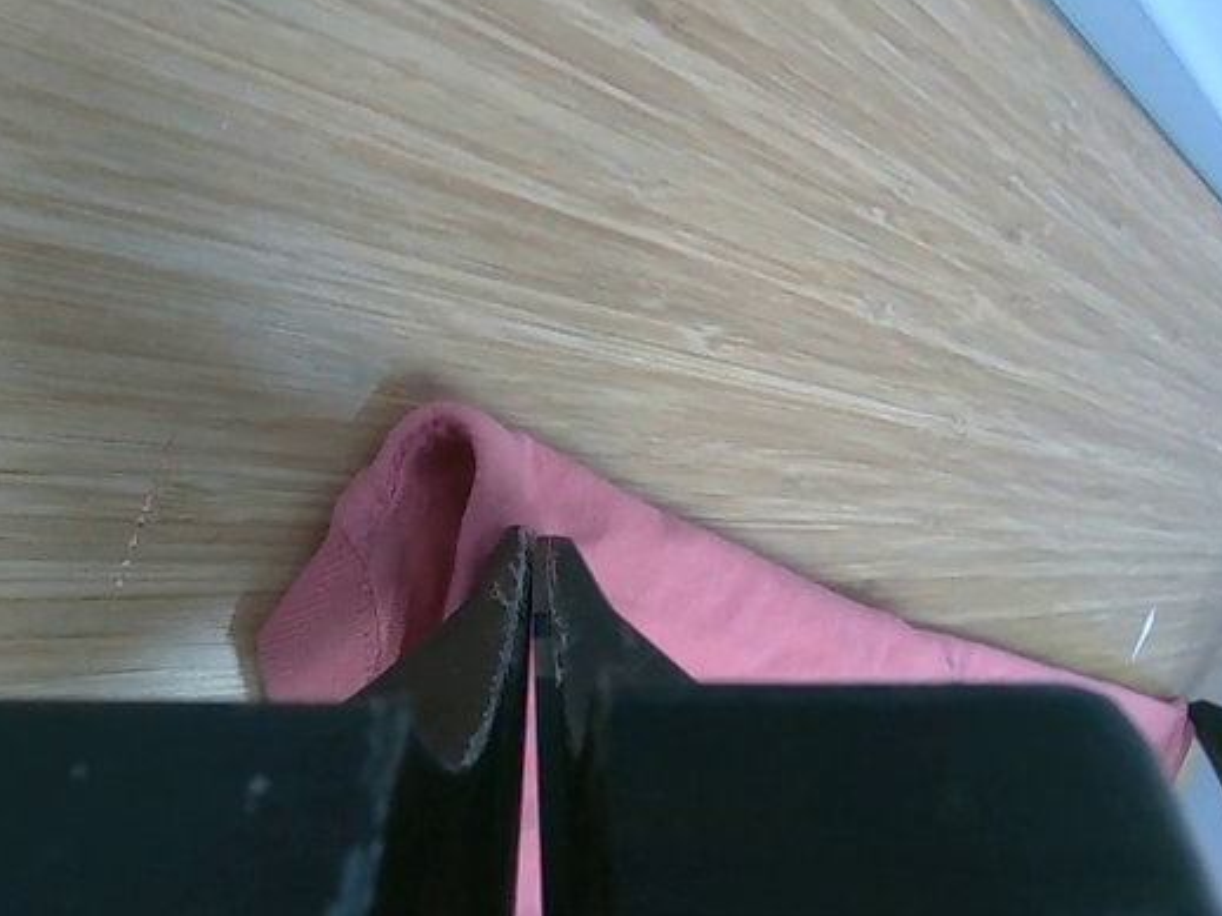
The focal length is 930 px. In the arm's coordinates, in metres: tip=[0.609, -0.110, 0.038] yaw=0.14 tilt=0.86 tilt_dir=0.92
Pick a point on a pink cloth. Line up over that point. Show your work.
Pink cloth: pixel (453, 476)
Going straight down, the gripper lands at: (501, 530)
Error right in the image ≈ -0.008 m
Error up in the image ≈ 0.011 m
Image right, in the arm's axes = (cos(yaw), sin(yaw)) = (cos(0.14), sin(0.14)) = (0.990, 0.140)
Image up, in the arm's axes = (-sin(yaw), cos(yaw)) = (-0.140, 0.990)
Move = error right × image right + error up × image up = -0.008 × (0.990, 0.140) + 0.011 × (-0.140, 0.990) = (-0.009, 0.010) m
Target = tip + move = (0.609, -0.110) + (-0.009, 0.010) = (0.600, -0.100) m
Length of the move = √((-0.009)² + 0.010²) = 0.013 m
Lined up to begin with (within 0.02 m)? 0.013 < 0.02, so yes
